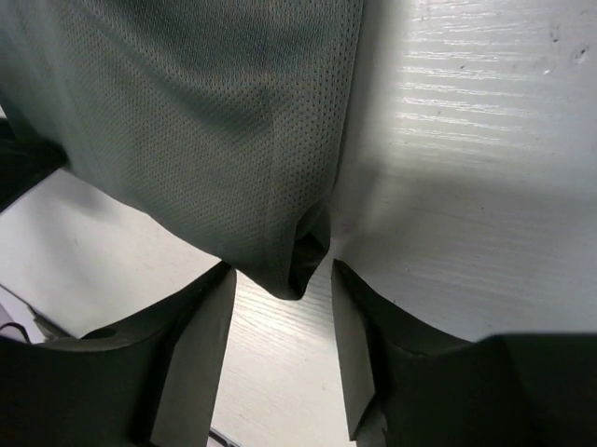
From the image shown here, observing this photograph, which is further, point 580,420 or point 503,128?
point 503,128

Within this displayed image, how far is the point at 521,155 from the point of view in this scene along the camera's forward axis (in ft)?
0.300

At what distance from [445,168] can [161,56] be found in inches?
3.82

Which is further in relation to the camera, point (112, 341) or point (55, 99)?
point (55, 99)

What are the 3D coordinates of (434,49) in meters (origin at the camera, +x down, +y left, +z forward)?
(-0.045, -0.034, 0.090)

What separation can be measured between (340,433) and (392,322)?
17.1 centimetres

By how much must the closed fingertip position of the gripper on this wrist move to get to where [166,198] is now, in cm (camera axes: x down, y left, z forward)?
(-2.9, 4.8, 0.1)

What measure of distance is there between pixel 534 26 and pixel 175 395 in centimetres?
11.2

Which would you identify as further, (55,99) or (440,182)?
(55,99)

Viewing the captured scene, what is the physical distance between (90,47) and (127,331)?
115mm

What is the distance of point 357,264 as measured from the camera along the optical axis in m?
0.142

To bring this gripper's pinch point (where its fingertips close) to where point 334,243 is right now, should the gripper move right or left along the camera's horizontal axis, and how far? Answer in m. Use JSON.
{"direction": "right", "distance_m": 0.020}

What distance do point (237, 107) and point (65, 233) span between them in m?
0.271

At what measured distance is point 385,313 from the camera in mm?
91

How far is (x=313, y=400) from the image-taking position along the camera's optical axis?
0.218 meters

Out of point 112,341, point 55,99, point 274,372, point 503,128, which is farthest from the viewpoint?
point 274,372

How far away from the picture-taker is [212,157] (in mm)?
129

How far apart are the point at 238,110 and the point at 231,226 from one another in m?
0.042

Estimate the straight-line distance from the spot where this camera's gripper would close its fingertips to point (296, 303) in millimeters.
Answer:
34

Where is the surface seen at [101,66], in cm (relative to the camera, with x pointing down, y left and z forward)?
(-6.2, 7.5, 13.8)

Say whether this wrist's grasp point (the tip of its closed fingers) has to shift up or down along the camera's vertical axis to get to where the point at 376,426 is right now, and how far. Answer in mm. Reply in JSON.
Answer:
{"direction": "down", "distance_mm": 23}

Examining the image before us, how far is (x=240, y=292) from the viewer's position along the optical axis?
0.661ft

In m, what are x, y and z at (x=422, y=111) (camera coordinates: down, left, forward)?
(-0.032, -0.034, 0.100)

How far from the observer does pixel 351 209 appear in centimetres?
13.0

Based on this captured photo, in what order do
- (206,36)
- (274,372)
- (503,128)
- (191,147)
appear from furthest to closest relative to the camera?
(274,372), (191,147), (206,36), (503,128)

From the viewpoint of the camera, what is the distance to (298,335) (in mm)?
191

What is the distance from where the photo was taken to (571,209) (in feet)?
0.300
